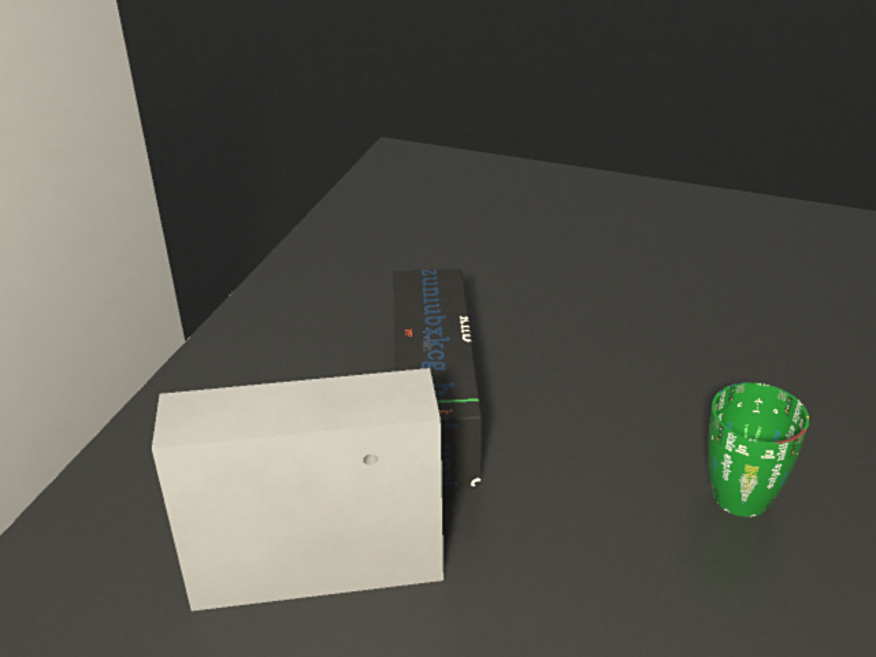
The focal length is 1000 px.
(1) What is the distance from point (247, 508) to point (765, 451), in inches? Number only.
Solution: 11.6
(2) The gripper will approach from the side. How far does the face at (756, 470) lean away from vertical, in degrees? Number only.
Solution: 5
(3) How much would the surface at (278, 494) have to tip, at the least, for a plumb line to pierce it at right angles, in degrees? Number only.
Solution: 90
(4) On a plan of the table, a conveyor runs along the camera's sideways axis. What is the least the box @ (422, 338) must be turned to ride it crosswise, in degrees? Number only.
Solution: 2
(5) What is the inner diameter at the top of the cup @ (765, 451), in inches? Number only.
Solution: 2.1
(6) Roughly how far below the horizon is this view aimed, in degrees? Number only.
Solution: 36
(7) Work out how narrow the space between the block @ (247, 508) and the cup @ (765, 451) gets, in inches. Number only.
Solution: 6.7
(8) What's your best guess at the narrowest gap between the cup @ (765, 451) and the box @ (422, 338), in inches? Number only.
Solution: 5.5
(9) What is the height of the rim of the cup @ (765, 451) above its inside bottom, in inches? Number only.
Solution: 2.7
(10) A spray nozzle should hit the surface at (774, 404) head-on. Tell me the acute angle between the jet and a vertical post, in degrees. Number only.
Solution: 88
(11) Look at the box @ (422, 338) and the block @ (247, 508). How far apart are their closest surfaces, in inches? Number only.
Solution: 1.3
